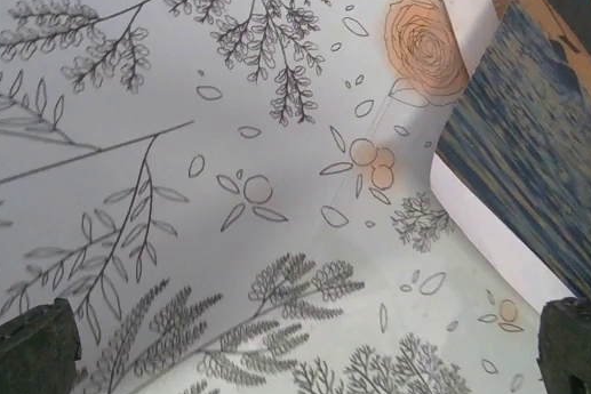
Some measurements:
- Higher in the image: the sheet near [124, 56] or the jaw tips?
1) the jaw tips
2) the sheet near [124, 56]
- 2
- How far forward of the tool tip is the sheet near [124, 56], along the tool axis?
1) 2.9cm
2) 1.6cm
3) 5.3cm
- 3
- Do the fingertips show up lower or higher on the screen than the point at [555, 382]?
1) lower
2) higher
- 2
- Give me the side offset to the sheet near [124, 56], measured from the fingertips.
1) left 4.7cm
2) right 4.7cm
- 1
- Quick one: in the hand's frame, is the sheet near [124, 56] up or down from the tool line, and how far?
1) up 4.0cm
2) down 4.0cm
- 1
